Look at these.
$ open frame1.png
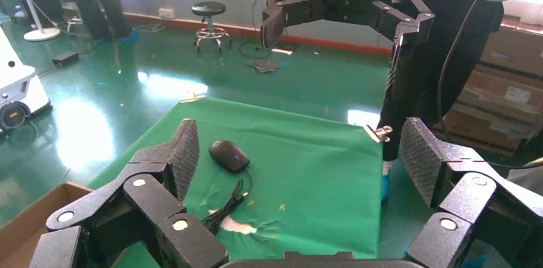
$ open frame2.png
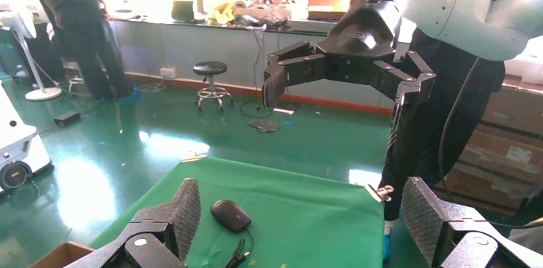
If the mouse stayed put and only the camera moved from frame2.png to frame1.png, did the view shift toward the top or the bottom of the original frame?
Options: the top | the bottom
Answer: the bottom
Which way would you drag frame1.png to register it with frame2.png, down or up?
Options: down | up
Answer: down
